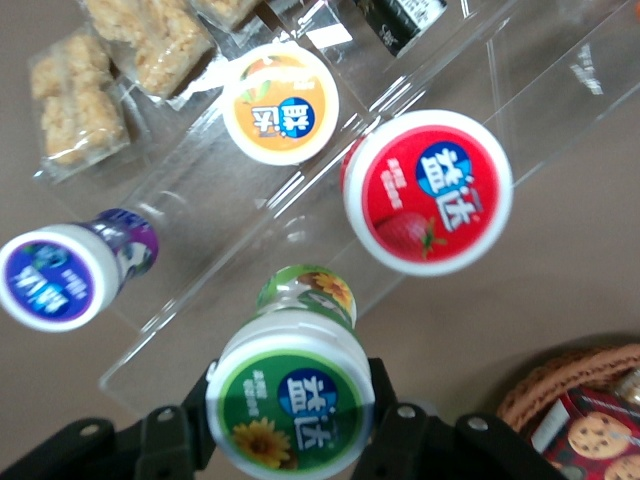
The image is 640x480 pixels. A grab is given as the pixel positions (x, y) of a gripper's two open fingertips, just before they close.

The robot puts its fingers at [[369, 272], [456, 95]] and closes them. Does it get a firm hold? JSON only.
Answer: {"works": true}

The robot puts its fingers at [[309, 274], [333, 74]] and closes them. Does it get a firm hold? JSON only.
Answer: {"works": false, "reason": "slips"}

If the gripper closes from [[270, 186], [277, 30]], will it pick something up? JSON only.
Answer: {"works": true}

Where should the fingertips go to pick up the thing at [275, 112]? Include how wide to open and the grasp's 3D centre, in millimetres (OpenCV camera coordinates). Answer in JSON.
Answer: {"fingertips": [[253, 185], [320, 31]], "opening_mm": 87, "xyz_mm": [-21, -69, 206]}

